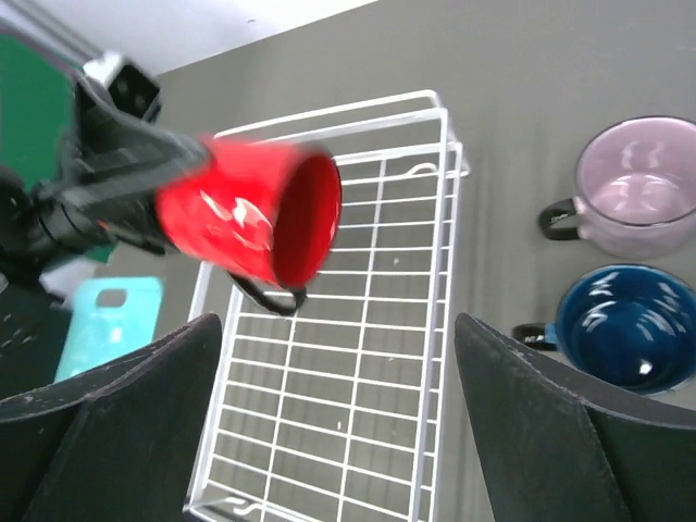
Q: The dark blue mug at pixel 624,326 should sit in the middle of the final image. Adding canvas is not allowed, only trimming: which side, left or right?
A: left
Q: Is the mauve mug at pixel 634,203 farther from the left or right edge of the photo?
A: left
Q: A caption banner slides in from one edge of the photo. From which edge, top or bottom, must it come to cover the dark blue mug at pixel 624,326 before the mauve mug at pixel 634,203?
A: bottom
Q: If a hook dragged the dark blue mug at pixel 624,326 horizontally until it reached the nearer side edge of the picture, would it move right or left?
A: right
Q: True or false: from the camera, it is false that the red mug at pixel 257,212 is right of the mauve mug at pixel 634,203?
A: true
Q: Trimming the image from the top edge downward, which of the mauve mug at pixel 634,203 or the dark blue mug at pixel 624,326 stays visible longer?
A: the dark blue mug
